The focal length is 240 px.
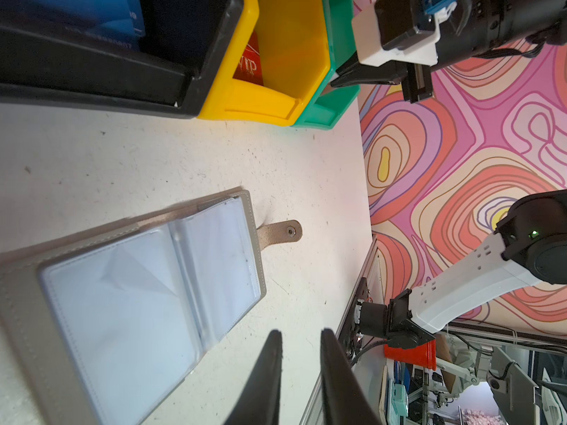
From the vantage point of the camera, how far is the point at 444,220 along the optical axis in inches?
25.12

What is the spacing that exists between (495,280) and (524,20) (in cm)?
27.9

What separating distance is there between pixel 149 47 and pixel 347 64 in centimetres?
19.4

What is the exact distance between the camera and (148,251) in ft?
0.490

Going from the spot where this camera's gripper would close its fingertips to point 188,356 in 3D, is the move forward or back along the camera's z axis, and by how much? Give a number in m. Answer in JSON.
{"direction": "forward", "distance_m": 0.073}

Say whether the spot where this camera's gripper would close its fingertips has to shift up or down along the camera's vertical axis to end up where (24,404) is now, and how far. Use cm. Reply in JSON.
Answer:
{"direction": "down", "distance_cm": 2.8}

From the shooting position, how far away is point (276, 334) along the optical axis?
0.088 metres

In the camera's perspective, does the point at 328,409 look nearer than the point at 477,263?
Yes

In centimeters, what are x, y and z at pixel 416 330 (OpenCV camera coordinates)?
(24.3, 19.9, 41.4)

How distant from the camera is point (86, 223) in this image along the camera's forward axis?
0.131 meters

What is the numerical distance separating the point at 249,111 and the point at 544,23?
0.252m

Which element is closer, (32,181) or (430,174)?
(32,181)

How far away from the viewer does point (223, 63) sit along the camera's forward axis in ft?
0.443

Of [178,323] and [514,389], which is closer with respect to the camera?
[178,323]

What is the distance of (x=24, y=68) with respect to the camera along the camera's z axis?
0.290 ft

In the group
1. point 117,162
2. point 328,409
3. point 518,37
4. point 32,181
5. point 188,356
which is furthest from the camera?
point 518,37

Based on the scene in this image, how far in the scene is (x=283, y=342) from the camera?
0.932ft

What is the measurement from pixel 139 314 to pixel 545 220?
404mm

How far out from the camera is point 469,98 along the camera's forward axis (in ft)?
1.744

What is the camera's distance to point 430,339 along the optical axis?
414mm

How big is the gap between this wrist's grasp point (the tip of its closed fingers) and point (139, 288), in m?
0.102

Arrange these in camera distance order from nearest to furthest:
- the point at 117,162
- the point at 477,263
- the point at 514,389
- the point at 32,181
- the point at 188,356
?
the point at 32,181, the point at 117,162, the point at 188,356, the point at 477,263, the point at 514,389

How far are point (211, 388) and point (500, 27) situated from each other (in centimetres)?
36.6

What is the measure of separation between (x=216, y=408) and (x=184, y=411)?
33mm

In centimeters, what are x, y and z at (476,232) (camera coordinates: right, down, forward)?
(52.6, 5.1, 60.5)

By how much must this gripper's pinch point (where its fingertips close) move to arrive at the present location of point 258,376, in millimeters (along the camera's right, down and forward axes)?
(-14, -5, -24)

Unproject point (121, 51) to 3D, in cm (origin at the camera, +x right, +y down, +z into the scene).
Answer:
(-6.8, -6.4, 10.5)
